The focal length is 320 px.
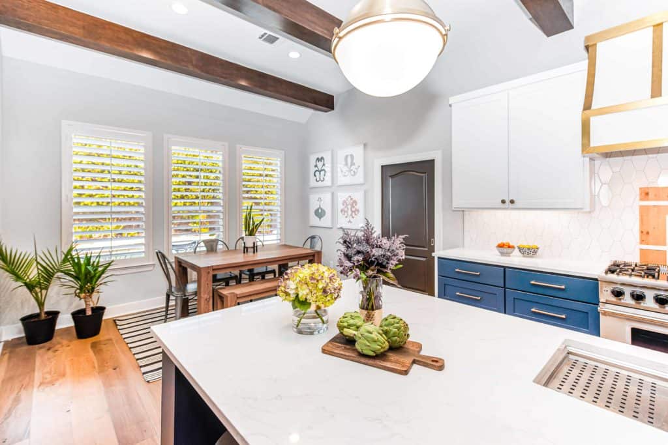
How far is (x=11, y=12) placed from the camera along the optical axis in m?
2.55

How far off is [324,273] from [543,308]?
2103mm

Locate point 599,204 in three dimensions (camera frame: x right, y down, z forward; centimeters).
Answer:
(223, -15, 267)

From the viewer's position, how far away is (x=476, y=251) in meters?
3.24

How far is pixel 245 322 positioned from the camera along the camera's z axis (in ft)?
4.52

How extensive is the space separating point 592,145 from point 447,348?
2.14 meters

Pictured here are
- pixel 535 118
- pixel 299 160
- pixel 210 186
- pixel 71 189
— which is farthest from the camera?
pixel 299 160

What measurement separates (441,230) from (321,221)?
2.23 meters

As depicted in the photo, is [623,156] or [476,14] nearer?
[623,156]

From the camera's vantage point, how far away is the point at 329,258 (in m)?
5.24

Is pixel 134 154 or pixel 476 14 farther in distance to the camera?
pixel 134 154

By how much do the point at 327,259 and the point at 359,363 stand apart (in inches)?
168

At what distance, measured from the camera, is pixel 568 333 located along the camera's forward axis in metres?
1.24

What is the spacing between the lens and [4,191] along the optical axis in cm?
328

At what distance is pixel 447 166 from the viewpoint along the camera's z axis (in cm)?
363

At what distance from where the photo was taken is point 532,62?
9.87 ft

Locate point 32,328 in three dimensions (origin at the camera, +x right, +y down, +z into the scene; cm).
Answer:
(-296, 104, 311)

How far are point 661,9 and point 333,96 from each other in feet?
12.0

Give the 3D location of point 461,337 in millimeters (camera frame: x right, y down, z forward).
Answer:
(480, 435, 1195)

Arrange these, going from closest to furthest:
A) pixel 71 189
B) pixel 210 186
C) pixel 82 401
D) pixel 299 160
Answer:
pixel 82 401 → pixel 71 189 → pixel 210 186 → pixel 299 160

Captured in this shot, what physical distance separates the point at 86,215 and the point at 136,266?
82 cm

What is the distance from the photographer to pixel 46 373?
261cm

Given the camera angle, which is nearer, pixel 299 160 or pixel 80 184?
pixel 80 184
